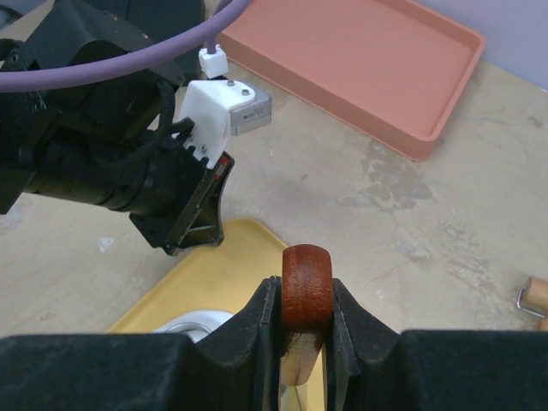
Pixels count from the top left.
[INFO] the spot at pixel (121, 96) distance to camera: 215mm
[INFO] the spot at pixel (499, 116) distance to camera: 493mm
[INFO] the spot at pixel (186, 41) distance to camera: 163mm
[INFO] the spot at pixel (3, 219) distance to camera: 431mm
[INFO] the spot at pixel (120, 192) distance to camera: 268mm
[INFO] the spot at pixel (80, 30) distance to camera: 191mm
